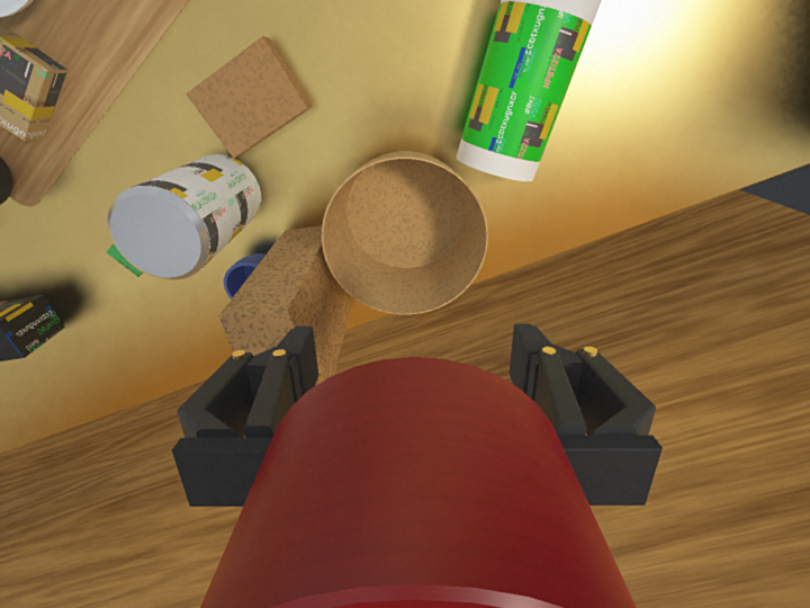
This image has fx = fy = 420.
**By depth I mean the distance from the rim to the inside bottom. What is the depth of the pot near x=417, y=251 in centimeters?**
7.5 centimeters.

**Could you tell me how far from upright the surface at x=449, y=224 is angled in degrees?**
90°.

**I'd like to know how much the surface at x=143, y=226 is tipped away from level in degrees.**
0°.

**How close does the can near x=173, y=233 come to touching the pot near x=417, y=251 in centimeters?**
6.9 centimeters.

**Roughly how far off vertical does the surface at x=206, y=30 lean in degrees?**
90°.

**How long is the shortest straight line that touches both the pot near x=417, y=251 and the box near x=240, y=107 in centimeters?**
6.0 centimeters.

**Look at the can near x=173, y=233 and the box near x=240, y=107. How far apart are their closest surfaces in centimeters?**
0.4 centimeters.

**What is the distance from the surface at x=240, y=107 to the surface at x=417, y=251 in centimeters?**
19.2 centimeters.

